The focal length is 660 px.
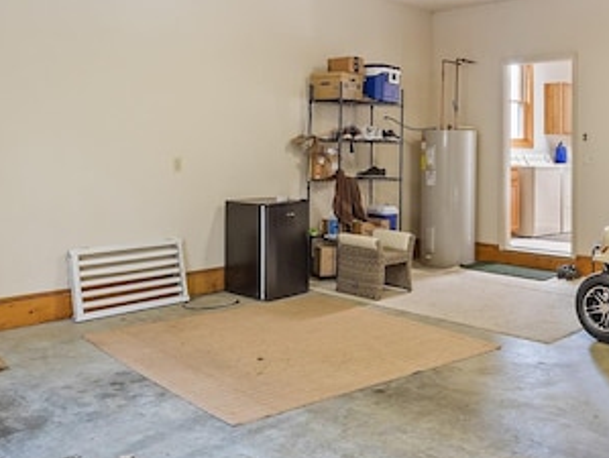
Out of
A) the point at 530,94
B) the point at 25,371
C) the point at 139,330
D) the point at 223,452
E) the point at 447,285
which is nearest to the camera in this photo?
the point at 223,452

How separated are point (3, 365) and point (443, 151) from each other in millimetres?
4533

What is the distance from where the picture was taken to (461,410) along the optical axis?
345 centimetres

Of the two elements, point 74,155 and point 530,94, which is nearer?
point 74,155

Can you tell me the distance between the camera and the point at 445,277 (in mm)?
6671

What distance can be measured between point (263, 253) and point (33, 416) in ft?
8.01

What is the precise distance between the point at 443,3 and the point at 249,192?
124 inches

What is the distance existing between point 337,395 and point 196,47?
351 centimetres

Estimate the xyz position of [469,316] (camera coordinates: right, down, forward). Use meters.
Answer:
(1.31, 0.68, 5.18)

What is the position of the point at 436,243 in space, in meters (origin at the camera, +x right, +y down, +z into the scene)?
(1.48, 0.15, 7.26)

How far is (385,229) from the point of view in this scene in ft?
22.1

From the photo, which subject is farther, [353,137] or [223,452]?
[353,137]

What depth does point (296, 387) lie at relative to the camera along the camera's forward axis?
3879mm

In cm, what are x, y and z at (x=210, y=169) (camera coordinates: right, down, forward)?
(-81, -56, 619)

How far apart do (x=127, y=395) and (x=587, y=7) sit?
5.39 meters

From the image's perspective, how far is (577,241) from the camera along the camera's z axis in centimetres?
646

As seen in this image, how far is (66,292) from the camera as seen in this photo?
5527mm

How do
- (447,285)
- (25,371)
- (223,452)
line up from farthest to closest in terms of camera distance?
(447,285)
(25,371)
(223,452)

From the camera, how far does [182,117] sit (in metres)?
5.94

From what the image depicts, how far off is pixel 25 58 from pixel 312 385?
3217mm

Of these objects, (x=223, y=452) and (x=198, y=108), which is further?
(x=198, y=108)

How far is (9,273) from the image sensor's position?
17.3ft

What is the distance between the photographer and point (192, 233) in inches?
242
